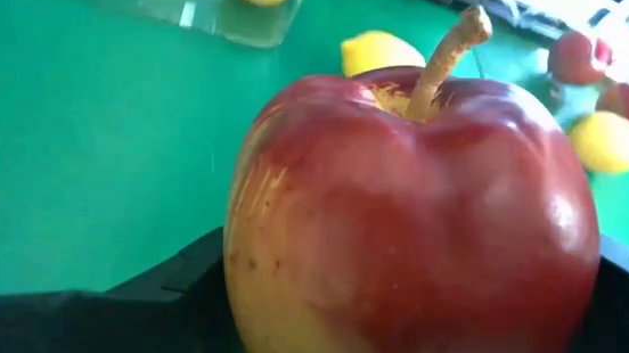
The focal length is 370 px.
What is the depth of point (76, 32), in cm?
22.1
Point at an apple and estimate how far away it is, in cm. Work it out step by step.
Location: (580, 54)
Endpoints: (580, 32), (580, 84)
Span in the image = 84 − 32 = 52 px
Physical span ≈ 5.8 cm
Distance from the camera = focal length × physical span ÷ span in the image = 370 × 5.8 ÷ 52 = 41.3 cm
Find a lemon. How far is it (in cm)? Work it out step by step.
Location: (375, 50)
Endpoints: (342, 55), (413, 46)
Span in the image = √((413 − 342)² + (55 − 46)²) = 72 px
Physical span ≈ 5.5 cm
Distance from the camera = focal length × physical span ÷ span in the image = 370 × 5.5 ÷ 72 = 28.3 cm
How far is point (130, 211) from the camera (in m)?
0.179
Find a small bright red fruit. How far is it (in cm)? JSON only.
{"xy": [623, 100], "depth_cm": 40.1}
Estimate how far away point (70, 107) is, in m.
0.194
